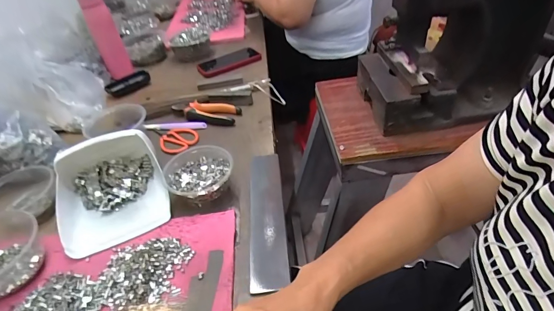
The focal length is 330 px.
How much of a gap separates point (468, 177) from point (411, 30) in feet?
1.152

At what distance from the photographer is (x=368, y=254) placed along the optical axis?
0.344 metres

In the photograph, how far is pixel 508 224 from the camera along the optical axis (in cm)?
26.8

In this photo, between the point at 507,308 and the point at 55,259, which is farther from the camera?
the point at 55,259

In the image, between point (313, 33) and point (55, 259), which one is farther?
point (313, 33)

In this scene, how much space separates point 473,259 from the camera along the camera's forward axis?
1.021 feet

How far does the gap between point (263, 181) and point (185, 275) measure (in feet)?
0.598

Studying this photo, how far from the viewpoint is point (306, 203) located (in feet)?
3.655

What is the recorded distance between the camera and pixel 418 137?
2.063ft

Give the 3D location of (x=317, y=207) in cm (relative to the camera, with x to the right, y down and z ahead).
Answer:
(14.4, 18.5, 116.6)

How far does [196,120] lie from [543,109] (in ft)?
1.859

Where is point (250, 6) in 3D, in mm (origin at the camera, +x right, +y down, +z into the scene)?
(-98, -553, 1224)

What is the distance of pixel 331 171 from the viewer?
102.5cm

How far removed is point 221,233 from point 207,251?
33 mm

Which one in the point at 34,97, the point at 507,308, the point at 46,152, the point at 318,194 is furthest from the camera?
the point at 318,194

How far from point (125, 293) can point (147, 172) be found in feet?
0.717

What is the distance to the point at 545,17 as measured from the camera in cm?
54.7

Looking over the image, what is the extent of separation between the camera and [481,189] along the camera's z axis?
1.156 ft

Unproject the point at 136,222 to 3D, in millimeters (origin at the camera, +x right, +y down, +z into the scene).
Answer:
(-209, 99, 491)

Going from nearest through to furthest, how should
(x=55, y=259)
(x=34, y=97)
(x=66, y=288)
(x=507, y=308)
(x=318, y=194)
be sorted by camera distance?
(x=507, y=308)
(x=66, y=288)
(x=55, y=259)
(x=34, y=97)
(x=318, y=194)

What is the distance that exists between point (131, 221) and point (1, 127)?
0.308 meters

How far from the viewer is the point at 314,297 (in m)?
0.306

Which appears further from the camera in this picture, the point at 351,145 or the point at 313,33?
the point at 313,33
